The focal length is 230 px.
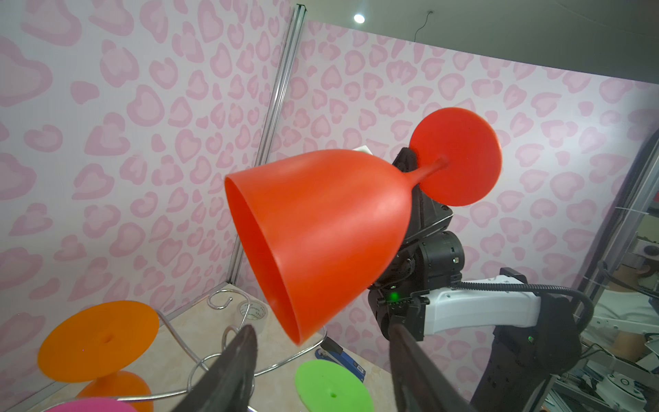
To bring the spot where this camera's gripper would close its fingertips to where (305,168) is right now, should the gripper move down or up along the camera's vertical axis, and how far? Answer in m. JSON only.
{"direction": "up", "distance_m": 0.069}

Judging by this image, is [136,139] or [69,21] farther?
[136,139]

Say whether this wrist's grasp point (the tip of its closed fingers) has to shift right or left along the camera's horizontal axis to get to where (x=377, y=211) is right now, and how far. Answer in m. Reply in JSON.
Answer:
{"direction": "right", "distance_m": 0.030}

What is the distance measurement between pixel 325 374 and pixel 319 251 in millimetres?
188

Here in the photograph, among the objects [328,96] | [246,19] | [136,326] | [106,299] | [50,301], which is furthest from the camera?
[328,96]

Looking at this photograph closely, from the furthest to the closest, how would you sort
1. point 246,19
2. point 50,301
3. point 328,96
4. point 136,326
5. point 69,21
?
point 328,96, point 246,19, point 50,301, point 69,21, point 136,326

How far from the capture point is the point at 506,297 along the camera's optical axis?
0.327m

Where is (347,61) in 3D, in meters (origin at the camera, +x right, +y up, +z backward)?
(0.090, 0.445, -0.760)

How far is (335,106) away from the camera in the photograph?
2.572 ft

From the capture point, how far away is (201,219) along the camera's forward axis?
686 mm

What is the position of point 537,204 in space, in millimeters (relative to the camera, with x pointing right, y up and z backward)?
(610, 4, -646)

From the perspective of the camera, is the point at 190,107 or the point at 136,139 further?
the point at 190,107

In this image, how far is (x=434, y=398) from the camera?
0.059 metres

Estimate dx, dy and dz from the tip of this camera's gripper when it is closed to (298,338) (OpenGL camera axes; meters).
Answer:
(-0.009, -0.006, -0.012)

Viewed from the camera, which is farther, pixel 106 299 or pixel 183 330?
pixel 183 330

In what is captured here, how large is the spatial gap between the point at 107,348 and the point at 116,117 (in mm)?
392

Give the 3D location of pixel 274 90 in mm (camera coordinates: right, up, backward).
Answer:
(-162, 375, -802)

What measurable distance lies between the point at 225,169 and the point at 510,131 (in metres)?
0.844

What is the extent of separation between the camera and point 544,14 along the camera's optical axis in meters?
1.778

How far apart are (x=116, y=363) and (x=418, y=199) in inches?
11.47

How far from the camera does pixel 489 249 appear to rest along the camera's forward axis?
0.688 metres

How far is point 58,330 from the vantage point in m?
0.193

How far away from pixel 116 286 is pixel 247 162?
0.469m

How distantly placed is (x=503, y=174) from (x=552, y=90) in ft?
0.765

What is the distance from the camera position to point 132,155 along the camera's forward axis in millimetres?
460

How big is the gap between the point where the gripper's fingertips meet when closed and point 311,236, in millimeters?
39

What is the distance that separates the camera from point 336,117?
786mm
